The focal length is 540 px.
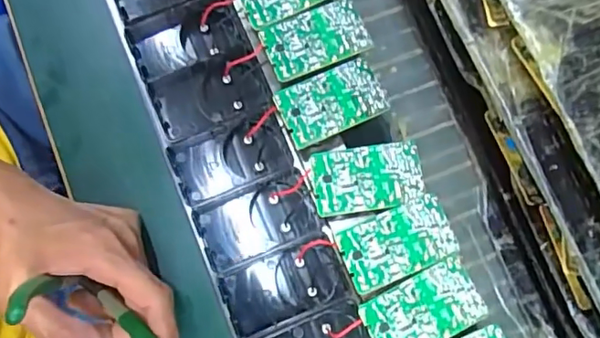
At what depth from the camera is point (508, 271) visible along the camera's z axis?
1.233 ft

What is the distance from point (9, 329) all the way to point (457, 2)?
45.1cm

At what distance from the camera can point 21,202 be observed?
34.4cm

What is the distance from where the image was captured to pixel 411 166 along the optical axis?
1.036ft

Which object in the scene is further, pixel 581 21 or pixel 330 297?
pixel 330 297

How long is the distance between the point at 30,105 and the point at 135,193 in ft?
0.794

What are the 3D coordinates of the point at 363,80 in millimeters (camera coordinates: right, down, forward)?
(39, -54, 328)

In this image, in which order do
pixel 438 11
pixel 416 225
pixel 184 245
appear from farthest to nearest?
pixel 184 245, pixel 438 11, pixel 416 225

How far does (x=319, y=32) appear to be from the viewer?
334mm

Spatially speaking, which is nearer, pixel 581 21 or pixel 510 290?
pixel 581 21

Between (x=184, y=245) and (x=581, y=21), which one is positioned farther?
(x=184, y=245)

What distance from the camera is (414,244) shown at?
305 millimetres

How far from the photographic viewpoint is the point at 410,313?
11.70 inches

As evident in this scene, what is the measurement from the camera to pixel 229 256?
33.4 centimetres

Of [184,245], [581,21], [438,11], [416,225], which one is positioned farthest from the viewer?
[184,245]

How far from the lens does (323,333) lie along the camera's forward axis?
32.2 centimetres

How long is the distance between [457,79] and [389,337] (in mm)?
188

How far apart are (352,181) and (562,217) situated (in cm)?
11.0

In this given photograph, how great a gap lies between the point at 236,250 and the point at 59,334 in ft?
0.373

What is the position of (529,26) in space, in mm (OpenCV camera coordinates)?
(110, -69, 261)

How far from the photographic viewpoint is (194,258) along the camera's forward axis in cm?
39.4

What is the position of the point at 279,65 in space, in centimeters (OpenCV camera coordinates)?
(-1.2, -6.3, 32.9)

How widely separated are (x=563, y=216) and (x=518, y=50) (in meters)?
0.089
